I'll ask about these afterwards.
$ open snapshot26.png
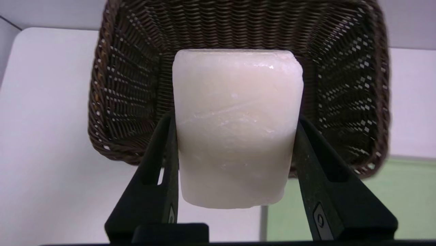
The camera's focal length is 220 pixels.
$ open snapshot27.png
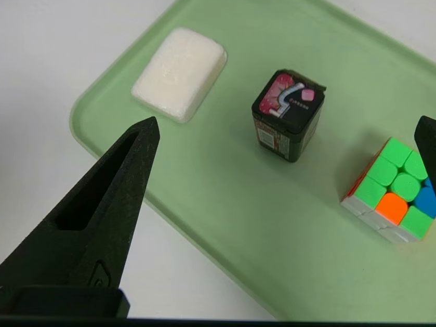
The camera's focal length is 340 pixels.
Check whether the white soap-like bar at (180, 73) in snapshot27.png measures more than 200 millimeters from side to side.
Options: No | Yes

No

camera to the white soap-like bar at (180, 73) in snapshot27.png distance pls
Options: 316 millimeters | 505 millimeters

316 millimeters

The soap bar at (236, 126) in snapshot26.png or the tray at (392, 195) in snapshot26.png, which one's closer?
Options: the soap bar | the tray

the soap bar

